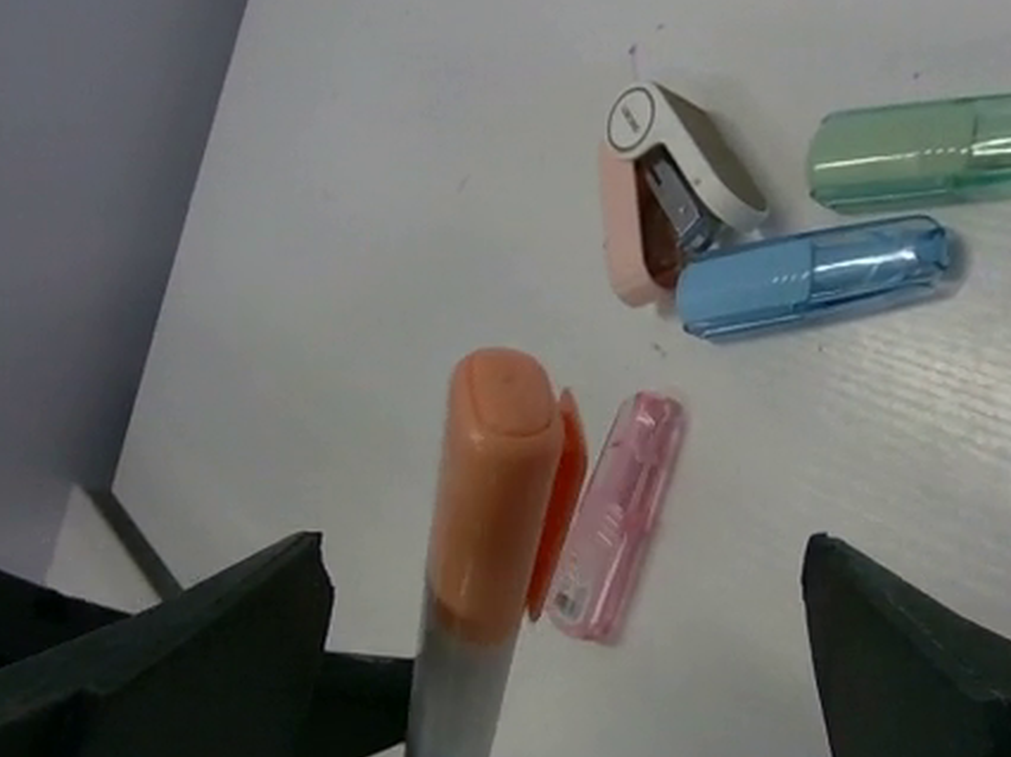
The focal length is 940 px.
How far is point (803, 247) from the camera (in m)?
0.264
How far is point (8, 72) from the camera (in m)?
0.557
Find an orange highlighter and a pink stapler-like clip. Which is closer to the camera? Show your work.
Orange highlighter: at (513, 440), depth ≈ 11.7 cm
Pink stapler-like clip: at (608, 535), depth ≈ 30.3 cm
Compare the depths: 11.7 < 30.3
Closer: orange highlighter
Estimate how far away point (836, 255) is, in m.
0.257
